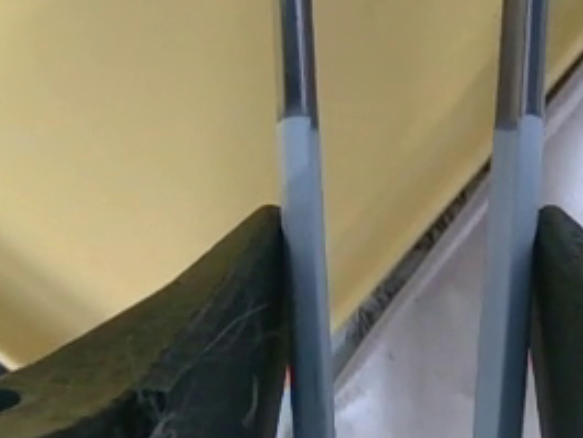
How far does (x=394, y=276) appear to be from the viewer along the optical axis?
0.201 metres

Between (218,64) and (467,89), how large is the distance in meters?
0.050

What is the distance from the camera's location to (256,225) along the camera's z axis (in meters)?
0.133

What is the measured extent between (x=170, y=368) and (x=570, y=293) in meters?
0.045

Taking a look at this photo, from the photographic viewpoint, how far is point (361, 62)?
189mm

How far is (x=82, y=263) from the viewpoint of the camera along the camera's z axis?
20.4 centimetres

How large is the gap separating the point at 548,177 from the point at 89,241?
0.313 ft

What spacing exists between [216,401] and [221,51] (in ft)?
0.365

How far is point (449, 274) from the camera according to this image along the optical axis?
200 millimetres

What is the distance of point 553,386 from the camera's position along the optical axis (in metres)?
0.111

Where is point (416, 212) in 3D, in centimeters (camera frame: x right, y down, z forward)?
(2.5, -0.1, 18.8)

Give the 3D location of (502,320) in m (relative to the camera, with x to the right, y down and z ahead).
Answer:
(0.030, 0.014, 0.136)

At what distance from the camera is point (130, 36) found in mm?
192

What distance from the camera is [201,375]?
0.088 m

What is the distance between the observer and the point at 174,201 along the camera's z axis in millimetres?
199

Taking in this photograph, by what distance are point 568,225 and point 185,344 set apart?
0.059 meters

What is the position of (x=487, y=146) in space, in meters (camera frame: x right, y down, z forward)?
(0.038, -0.014, 0.181)

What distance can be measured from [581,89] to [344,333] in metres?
0.071
